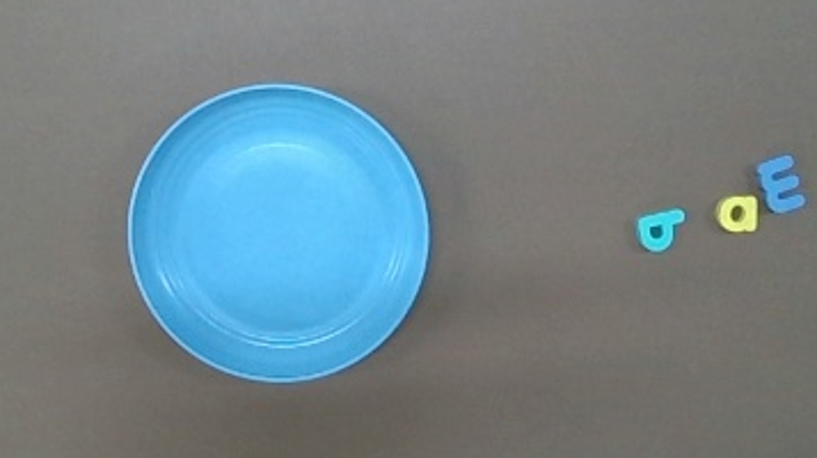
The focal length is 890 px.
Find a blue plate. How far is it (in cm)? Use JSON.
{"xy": [275, 237], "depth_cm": 59.9}
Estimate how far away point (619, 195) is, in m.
0.597
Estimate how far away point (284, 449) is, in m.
0.618
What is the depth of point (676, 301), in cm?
60.2
